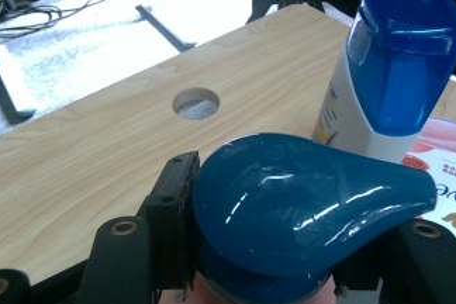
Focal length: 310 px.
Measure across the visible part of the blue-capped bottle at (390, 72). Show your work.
Physical span ≈ 4.2 cm
Endpoints: (342, 53), (440, 92)
Span in pixels = √((440 − 342)² + (92 − 53)²) = 105 px
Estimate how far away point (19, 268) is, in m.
0.222
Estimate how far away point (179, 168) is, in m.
0.095
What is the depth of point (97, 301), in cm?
5.2
